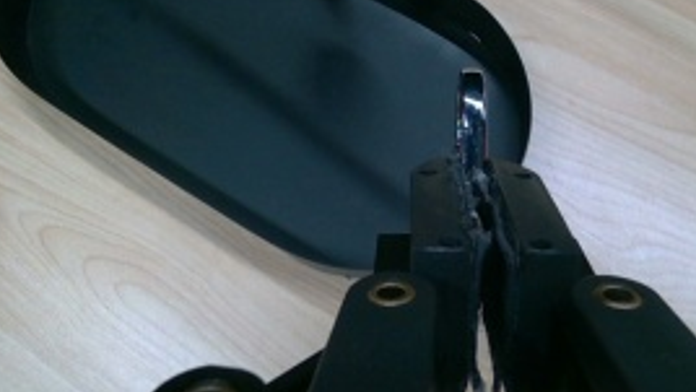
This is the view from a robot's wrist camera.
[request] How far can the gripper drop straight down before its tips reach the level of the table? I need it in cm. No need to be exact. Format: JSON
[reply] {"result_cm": 16}
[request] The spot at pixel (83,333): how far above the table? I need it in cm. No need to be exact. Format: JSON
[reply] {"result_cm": 0}
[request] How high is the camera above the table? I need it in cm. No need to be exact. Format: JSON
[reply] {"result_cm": 27}
